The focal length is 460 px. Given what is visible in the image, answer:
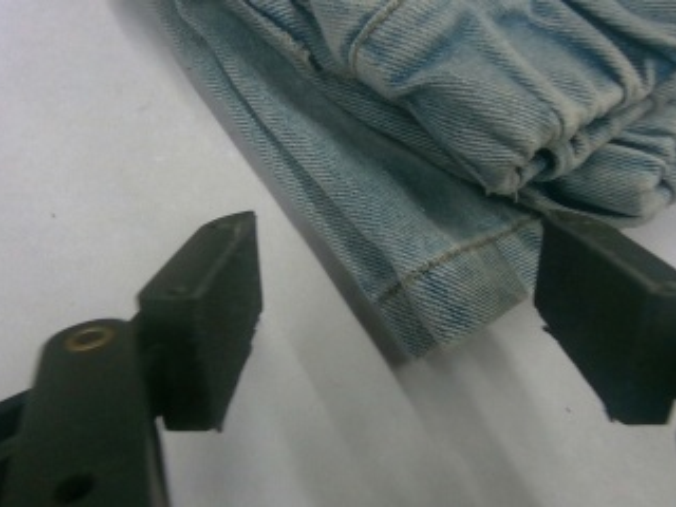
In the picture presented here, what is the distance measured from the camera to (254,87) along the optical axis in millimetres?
126

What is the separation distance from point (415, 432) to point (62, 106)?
0.135 metres

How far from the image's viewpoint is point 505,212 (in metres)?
0.100

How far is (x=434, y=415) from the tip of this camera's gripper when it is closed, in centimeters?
3.5

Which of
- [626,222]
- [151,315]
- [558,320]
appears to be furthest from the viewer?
[626,222]

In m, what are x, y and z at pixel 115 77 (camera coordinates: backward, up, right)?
(-0.144, 0.054, -0.068)

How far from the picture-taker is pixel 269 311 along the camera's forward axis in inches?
4.74

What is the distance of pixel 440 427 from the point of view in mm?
112

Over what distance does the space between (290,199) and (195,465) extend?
0.071 metres

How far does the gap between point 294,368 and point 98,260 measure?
0.059 meters

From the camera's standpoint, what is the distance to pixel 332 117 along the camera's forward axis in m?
0.117

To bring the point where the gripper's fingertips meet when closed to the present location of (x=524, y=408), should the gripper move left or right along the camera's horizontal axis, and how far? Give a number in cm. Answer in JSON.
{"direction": "right", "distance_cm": 3.2}

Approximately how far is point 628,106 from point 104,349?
0.378 feet

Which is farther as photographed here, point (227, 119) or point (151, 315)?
point (227, 119)

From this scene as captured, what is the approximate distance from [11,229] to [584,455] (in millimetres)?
158

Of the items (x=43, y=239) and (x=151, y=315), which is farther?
(x=43, y=239)

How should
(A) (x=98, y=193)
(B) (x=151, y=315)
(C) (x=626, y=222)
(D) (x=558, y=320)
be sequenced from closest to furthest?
1. (B) (x=151, y=315)
2. (D) (x=558, y=320)
3. (C) (x=626, y=222)
4. (A) (x=98, y=193)

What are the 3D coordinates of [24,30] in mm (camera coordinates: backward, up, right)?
(-149, 70, -97)

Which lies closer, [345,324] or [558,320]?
[558,320]

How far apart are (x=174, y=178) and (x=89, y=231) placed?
26mm

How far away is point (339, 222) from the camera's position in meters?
0.107

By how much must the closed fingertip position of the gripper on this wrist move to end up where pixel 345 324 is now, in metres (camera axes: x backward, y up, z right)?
(-0.008, -0.012, -0.014)

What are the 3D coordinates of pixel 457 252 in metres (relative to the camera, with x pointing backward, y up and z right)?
(-0.100, 0.000, 0.026)

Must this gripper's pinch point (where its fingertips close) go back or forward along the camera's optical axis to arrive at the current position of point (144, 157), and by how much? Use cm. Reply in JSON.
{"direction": "forward", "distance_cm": 2.3}

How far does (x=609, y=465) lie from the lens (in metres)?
0.110

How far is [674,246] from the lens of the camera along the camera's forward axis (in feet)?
0.437

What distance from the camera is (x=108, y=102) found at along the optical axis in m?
0.141
